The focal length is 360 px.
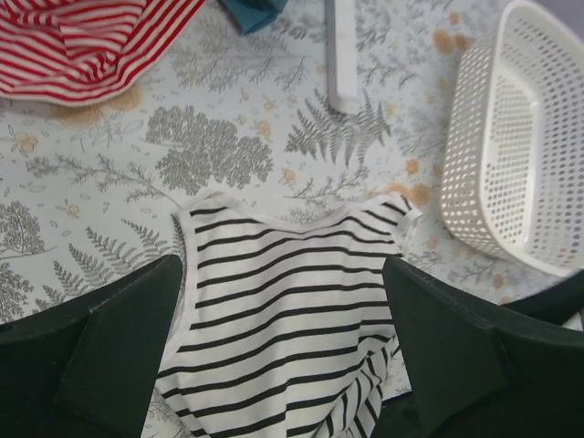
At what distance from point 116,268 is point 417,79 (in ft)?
1.48

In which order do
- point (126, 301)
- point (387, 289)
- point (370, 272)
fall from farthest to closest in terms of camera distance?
1. point (370, 272)
2. point (387, 289)
3. point (126, 301)

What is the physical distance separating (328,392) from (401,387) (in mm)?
179

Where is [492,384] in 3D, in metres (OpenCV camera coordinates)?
(0.042, 0.033, 0.072)

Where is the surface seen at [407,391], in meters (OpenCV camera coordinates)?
(0.150, 0.206, 0.434)

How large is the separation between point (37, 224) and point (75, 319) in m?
0.27

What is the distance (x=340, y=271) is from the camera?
0.34m

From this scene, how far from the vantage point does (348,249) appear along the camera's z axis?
366 millimetres

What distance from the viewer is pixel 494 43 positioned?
446 mm

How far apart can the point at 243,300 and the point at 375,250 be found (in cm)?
15.7

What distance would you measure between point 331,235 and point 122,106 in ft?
0.77

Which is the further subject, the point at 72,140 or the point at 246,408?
the point at 72,140

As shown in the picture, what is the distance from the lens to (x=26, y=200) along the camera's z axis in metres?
0.29

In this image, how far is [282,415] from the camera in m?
0.27

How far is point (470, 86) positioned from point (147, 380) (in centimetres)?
52.1

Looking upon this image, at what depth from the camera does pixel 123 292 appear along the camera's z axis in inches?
3.95

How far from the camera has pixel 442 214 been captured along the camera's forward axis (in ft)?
1.57

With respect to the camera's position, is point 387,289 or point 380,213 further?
point 380,213

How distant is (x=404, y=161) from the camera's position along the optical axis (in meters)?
0.47

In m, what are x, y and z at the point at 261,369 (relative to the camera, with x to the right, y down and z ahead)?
(-0.019, 0.119, 0.288)

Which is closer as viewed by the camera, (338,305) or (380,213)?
(338,305)

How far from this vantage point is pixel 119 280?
113 mm

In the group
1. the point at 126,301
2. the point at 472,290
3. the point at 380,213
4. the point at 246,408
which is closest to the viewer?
the point at 126,301
